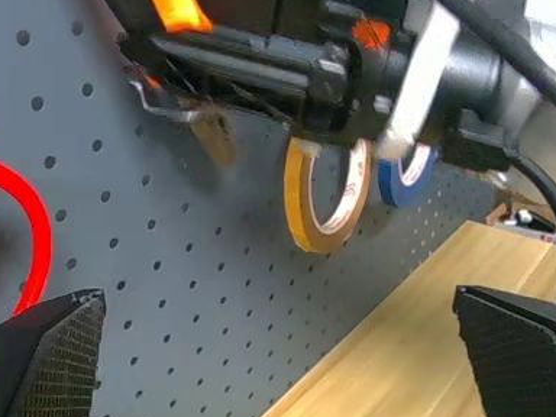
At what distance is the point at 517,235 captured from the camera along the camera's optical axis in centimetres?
67.4

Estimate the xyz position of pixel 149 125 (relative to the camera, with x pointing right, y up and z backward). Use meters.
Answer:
(-0.057, 0.037, -0.255)

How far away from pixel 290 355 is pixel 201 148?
7.87 inches

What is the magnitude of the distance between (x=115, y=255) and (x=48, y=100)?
7.8 cm

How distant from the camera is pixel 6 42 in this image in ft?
0.639

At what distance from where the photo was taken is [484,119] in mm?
206

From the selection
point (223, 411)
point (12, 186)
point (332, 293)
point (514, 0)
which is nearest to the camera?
point (12, 186)

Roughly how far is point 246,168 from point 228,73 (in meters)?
0.122

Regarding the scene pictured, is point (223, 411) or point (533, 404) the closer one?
point (533, 404)

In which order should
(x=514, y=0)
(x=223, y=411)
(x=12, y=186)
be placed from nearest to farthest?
(x=12, y=186) → (x=223, y=411) → (x=514, y=0)

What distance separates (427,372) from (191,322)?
23.5 centimetres

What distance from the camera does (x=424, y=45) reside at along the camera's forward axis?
182mm

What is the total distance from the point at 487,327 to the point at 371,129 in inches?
4.54

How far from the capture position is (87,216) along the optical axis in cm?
23.9

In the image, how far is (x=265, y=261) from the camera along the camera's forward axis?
361mm

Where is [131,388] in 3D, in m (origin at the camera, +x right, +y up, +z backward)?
(-0.077, -0.094, -0.288)

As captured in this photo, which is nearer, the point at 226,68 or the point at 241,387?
the point at 226,68

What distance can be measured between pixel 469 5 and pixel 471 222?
0.562m

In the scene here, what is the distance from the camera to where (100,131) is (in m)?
0.234

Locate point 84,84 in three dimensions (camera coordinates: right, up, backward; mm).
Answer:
(-76, 49, -223)

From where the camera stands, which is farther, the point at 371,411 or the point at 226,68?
the point at 371,411

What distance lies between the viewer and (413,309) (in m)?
0.535

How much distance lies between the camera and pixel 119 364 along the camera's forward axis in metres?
0.275
